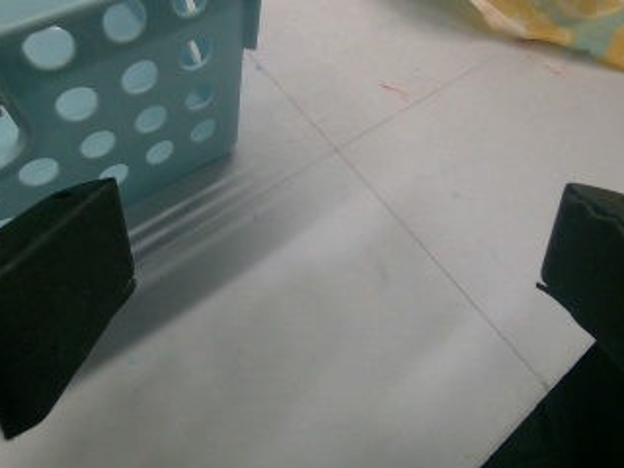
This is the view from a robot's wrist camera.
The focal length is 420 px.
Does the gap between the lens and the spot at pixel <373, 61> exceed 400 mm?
No.
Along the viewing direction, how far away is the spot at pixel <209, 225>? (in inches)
5.7 in.
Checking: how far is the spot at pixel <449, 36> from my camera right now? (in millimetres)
200 mm.
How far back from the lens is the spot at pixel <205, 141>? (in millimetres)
138 mm.
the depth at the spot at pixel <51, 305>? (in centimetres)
6.3 cm.
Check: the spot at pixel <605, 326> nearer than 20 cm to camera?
Yes.
